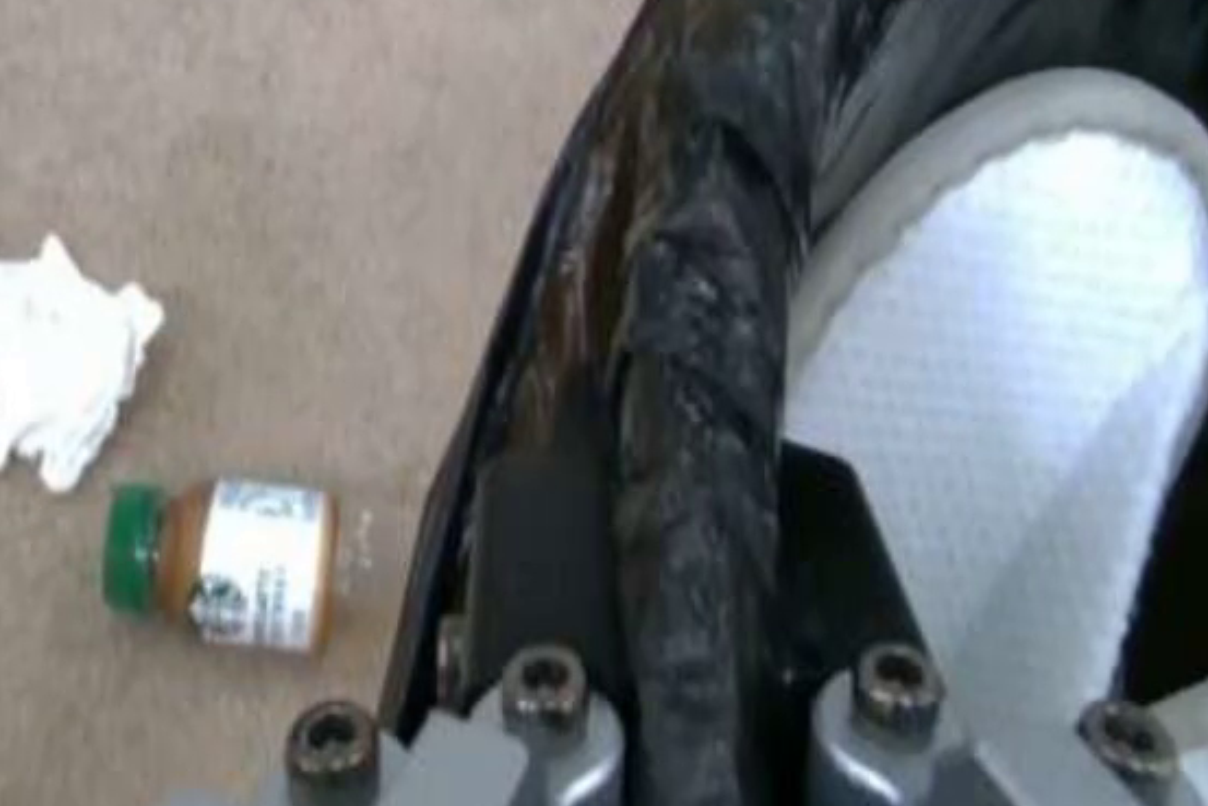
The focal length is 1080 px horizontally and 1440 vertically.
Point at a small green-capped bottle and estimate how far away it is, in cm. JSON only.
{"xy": [230, 562], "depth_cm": 43.2}
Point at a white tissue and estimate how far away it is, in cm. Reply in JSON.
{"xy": [29, 350], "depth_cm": 47.7}
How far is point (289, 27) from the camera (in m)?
0.663
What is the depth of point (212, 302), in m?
0.547
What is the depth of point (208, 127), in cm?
60.4
